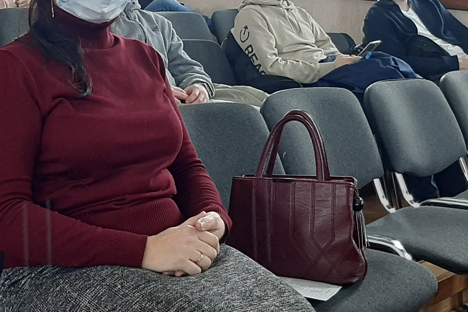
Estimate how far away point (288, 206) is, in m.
1.963
